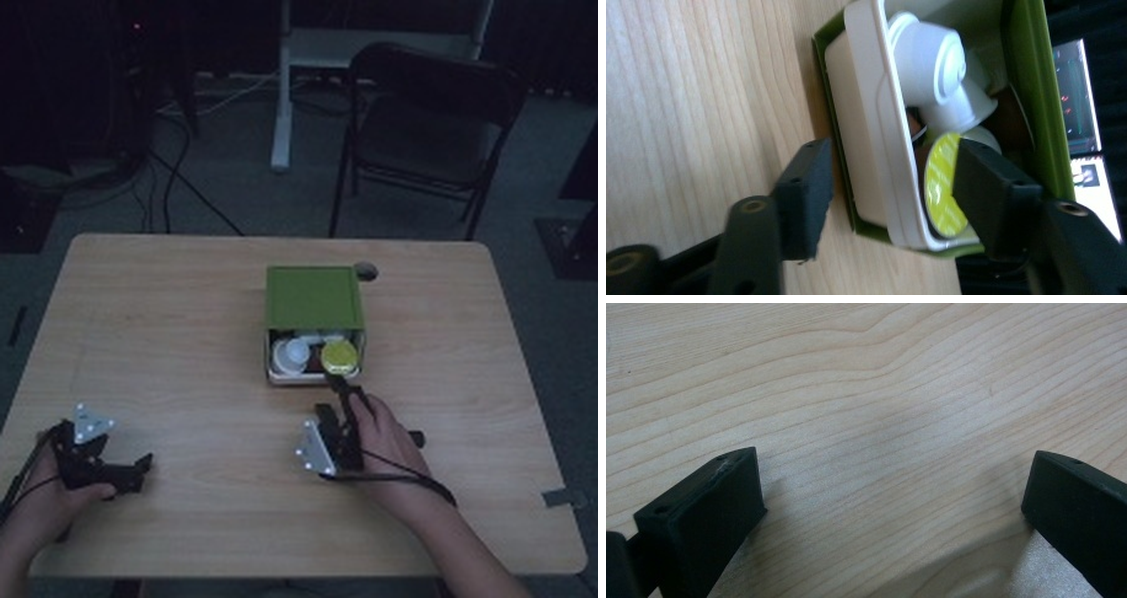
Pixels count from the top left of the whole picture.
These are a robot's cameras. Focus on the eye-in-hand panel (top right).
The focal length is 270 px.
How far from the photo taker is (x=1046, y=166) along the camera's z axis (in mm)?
136

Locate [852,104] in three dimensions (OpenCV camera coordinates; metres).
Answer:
(-0.008, -0.025, 0.160)

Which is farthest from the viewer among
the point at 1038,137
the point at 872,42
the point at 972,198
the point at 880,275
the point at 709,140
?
the point at 880,275

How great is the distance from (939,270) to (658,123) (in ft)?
1.23

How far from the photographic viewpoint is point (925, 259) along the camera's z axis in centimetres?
32.1

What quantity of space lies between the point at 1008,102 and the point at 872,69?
8.9 centimetres

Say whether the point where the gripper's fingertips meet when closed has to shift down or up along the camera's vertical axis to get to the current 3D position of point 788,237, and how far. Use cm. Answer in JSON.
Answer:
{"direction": "down", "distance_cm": 1.8}

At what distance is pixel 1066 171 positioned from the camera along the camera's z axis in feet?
0.43

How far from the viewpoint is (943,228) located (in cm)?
13.0

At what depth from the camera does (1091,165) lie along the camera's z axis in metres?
1.24

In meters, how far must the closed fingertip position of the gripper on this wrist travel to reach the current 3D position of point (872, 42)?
0.06

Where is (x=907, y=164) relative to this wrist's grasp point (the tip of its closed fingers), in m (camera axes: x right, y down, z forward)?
(0.010, 0.001, 0.011)

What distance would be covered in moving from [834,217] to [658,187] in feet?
0.34

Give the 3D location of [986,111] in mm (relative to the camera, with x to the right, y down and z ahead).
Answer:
(71, -21, 158)

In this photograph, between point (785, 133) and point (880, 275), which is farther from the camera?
point (880, 275)

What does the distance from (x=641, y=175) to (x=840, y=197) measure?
0.11 m

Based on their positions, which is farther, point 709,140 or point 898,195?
point 898,195

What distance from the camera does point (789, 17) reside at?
0.16 metres

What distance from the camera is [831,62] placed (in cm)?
17.0

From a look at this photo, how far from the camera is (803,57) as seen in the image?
16.7cm

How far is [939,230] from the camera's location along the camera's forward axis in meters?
0.13

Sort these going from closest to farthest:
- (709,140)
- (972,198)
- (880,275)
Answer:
(972,198) → (709,140) → (880,275)

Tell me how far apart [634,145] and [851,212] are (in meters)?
0.13

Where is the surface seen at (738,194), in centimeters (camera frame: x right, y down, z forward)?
(-5.4, 2.0, 11.2)

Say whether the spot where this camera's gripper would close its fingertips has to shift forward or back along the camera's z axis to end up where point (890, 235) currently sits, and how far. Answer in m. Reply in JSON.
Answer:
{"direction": "forward", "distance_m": 0.022}

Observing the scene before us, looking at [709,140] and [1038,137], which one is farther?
[1038,137]

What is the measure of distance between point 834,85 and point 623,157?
0.377ft
